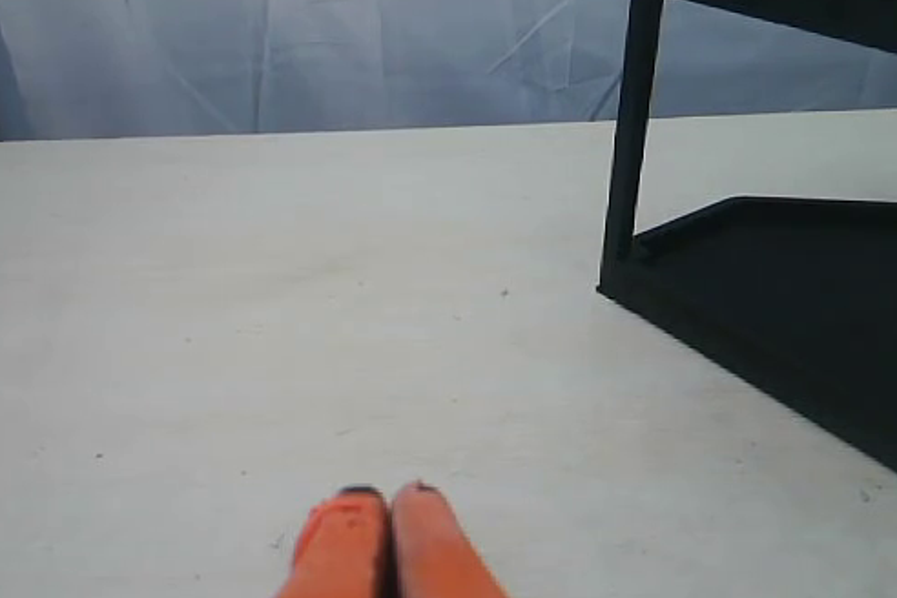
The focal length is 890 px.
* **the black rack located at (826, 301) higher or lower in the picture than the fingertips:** higher
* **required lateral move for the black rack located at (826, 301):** right
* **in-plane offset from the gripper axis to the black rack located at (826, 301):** right 23.2 centimetres and down 8.9 centimetres
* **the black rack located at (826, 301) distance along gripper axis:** 34.3 centimetres
